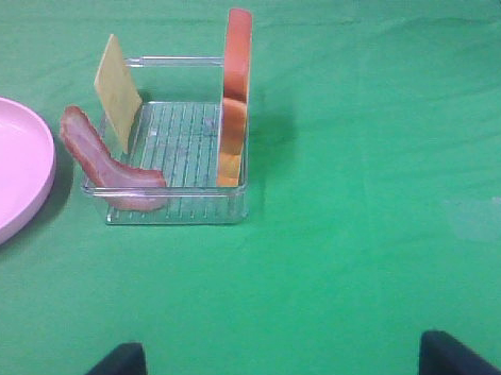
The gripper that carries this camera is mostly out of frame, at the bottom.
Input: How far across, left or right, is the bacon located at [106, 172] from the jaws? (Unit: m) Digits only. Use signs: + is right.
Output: -0.134
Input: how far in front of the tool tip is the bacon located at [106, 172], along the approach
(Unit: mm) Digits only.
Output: 339
